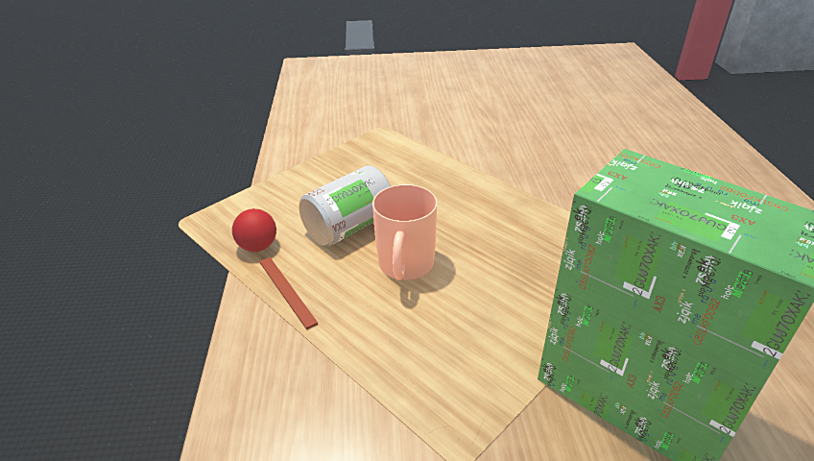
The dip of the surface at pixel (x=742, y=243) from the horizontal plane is 0°.
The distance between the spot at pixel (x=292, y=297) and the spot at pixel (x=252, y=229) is 4 in.
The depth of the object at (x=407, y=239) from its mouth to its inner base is 3 in.
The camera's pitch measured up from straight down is 52°.
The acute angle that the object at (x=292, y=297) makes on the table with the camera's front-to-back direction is 33°.
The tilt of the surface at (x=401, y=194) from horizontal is 90°.
